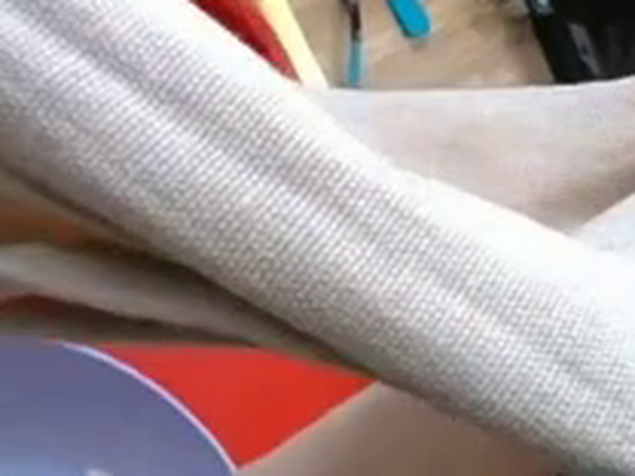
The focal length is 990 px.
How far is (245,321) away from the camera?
0.096m

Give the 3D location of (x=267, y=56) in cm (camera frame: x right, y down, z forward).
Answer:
(-2.0, -8.2, 47.6)

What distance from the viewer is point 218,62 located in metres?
0.089

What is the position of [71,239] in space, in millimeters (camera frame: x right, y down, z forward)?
(-22, 0, 101)

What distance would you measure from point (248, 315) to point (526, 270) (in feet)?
0.086

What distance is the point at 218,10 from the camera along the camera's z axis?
0.467 metres

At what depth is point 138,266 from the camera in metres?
0.099

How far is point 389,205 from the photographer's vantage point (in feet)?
0.283

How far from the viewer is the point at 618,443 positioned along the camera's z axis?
0.271 ft

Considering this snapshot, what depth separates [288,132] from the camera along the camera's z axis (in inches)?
3.45

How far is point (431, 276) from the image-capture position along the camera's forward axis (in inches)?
3.34

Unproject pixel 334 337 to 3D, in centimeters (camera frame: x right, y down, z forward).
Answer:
(0.2, 0.9, 8.8)

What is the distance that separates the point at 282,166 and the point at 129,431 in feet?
1.077

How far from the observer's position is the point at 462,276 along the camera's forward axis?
85 mm

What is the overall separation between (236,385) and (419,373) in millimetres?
385
